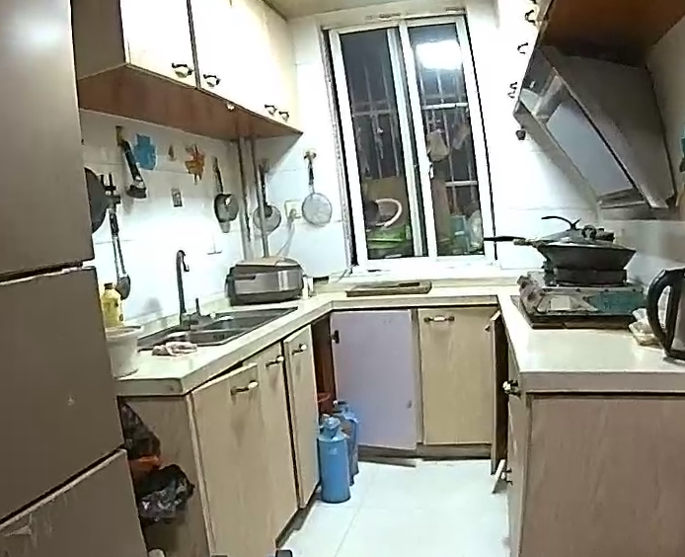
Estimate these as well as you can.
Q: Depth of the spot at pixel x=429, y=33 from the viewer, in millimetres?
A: Maybe 3126 mm.
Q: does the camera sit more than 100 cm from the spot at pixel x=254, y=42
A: Yep
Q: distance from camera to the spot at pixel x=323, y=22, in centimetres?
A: Around 316.0 cm.
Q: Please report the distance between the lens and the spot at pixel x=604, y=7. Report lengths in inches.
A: The depth is 53.5 in.
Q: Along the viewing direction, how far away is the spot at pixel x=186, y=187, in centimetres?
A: 266.8 cm from the camera.
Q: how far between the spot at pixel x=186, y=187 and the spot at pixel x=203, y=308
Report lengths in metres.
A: Approximately 0.558 m.
